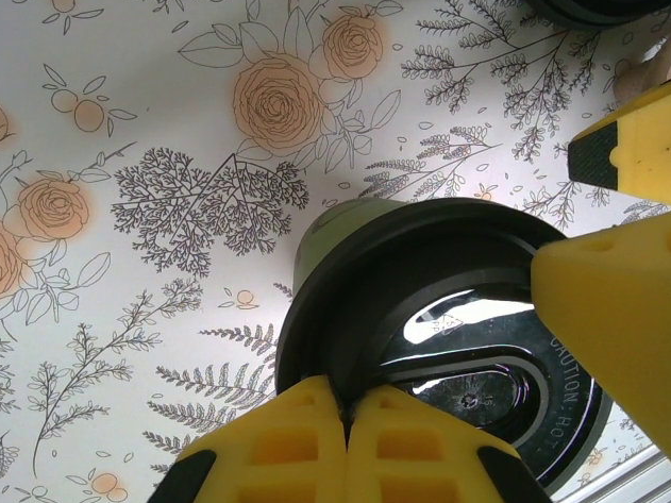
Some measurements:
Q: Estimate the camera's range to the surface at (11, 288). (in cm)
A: 18.3 cm.
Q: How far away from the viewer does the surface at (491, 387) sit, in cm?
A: 9.7 cm.
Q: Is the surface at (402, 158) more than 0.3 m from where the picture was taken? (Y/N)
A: N.
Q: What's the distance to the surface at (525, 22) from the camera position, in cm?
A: 19.1 cm.
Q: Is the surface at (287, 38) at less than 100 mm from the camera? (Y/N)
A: N.
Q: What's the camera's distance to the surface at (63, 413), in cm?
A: 20.2 cm.
